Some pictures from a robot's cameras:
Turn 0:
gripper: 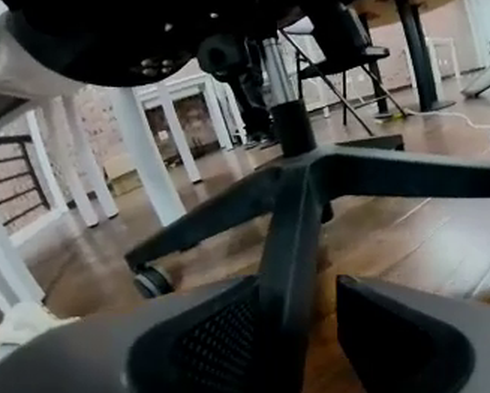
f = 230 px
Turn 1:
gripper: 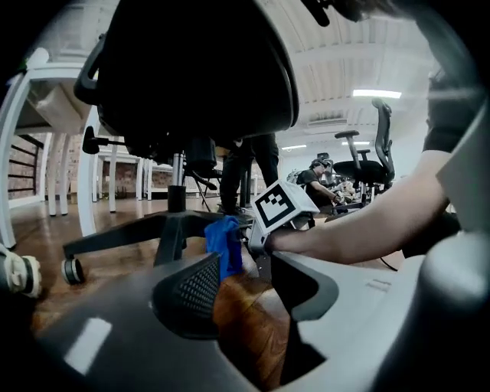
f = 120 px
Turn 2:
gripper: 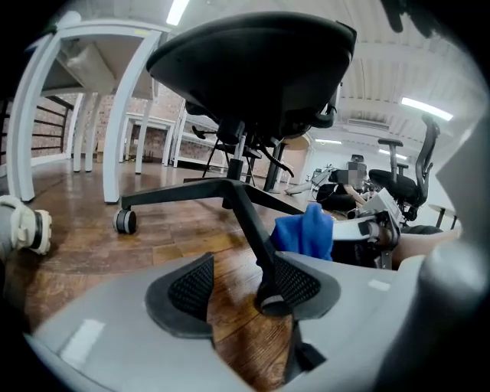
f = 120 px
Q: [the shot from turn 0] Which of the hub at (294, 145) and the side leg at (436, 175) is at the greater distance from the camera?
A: the hub
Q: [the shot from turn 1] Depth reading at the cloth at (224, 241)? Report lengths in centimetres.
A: 24.2 centimetres
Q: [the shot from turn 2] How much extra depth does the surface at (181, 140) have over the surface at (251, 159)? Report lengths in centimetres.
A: 52.2 centimetres
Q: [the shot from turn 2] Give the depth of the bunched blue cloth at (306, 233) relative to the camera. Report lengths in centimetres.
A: 12.9 centimetres
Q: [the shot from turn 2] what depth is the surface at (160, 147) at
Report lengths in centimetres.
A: 194.8 centimetres
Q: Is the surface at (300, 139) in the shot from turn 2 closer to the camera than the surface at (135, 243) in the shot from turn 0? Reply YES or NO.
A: NO
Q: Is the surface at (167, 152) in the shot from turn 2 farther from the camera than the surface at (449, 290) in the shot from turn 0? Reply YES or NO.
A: YES
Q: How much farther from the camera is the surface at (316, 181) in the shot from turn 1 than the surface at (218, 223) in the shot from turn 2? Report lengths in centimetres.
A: 83.5 centimetres
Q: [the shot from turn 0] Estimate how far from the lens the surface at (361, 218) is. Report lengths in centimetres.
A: 38.0 centimetres
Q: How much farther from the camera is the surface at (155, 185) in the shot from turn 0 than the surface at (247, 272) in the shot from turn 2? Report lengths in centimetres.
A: 25.8 centimetres
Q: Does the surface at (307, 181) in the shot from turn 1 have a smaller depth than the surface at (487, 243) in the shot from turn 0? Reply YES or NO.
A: NO
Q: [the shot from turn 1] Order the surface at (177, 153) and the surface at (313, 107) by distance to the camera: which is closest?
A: the surface at (177, 153)
